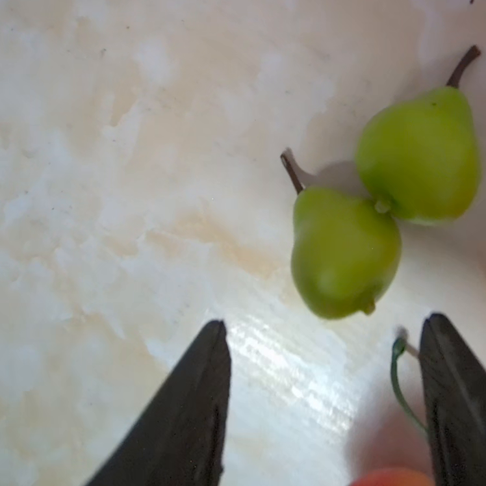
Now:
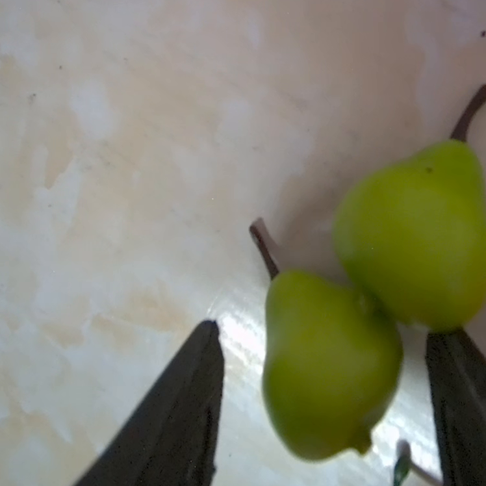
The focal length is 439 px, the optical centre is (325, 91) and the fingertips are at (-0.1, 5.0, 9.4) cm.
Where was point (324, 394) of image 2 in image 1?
[338, 271]
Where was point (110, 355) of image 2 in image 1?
[161, 263]
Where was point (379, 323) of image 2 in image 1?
[384, 221]
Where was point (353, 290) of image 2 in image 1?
[364, 195]
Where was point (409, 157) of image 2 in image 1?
[413, 98]
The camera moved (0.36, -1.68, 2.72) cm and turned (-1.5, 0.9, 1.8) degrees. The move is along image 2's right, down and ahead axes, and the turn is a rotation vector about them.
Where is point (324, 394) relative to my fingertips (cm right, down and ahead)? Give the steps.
Same point in image 1: (338, 271)
Lens distortion: small
Without the rotation = (338, 271) rotated by (1.5, -0.9, -1.8) degrees = (336, 257)
Parallax in y = 257 - 394 = -137 px
Pixels from centre = 257 - 91 = 166 px
Depth = (focal length * move down - pixels from centre * move ahead) / parallax = (439 * (-1.68) - 166 * 2.72) / (-137) = (-737.52 - 451.52) / (-137) = -1189.04 / (-137) = 8.7 cm
Right of the camera ≈ 0.0 cm
Down from the camera ≈ 5.6 cm
From the fingertips = (right, down, depth) - fingertips = (0.0, 5.6, 8.7) - (-0.1, 5.0, 9.4) = (0.1, 0.6, -0.7) cm
Between the fingers? yes
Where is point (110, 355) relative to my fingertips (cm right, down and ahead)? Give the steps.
Same point in image 1: (161, 263)
Lens distortion: small
Without the rotation = (161, 263) rotated by (1.5, -0.9, -1.8) degrees = (160, 256)
Parallax in y = 256 - 355 = -99 px
Pixels from centre = 256 - 91 = 165 px
Depth = (focal length * move down - pixels from centre * move ahead) / parallax = (439 * (-1.68) - 165 * 2.72) / (-99) = (-737.52 - 448.8) / (-99) = -1186.32 / (-99) = 12.0 cm
Right of the camera ≈ -5.9 cm
Down from the camera ≈ 6.8 cm
From the fingertips = (right, down, depth) - fingertips = (-5.9, 6.8, 12.0) - (-0.1, 5.0, 9.4) = (-5.8, 1.8, 2.6) cm
Between the fingers? no
